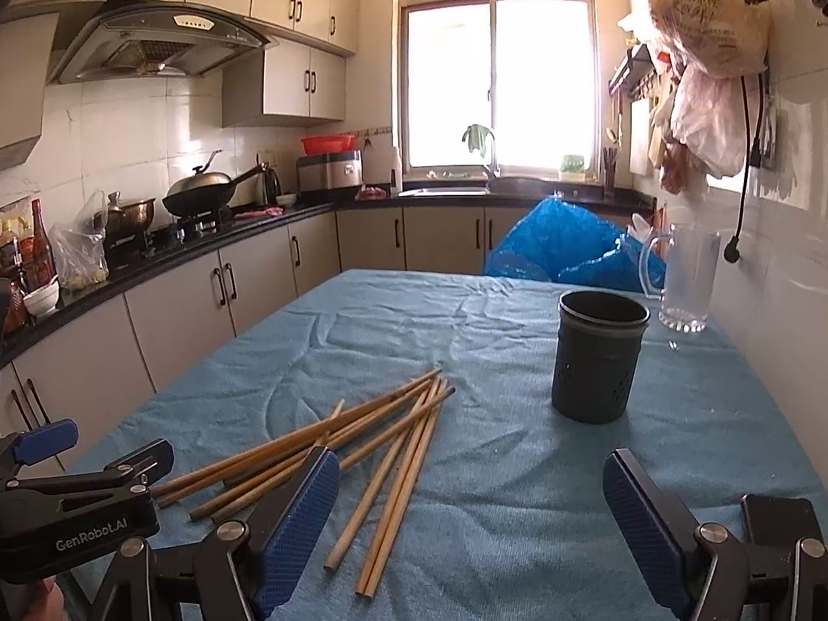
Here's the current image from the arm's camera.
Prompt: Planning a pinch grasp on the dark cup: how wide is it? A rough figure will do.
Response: ~3 in

